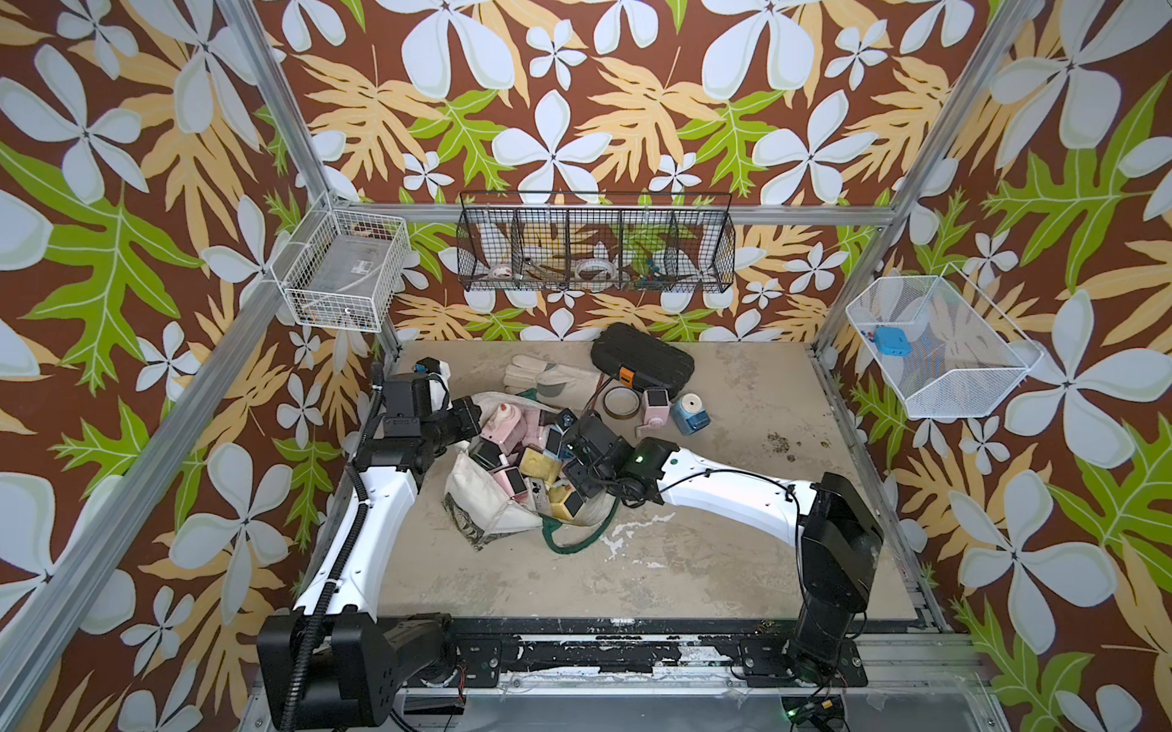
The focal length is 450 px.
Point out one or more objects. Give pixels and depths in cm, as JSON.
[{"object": "blue pencil sharpener", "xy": [690, 415], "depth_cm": 100.7}, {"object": "brown tape roll", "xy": [621, 402], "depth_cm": 109.2}, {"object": "yellow pencil sharpener", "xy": [532, 462], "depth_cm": 87.6}, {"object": "black base rail", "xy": [634, 652], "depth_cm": 77.5}, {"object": "large pink pencil sharpener", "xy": [503, 426], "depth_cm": 84.5}, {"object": "black hard case", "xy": [665, 369], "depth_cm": 109.5}]
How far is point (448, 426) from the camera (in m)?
0.695
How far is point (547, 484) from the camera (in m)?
0.877
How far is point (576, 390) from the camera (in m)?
1.136
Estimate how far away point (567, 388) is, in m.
1.136
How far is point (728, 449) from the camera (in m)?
1.034
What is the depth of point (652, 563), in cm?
86.8
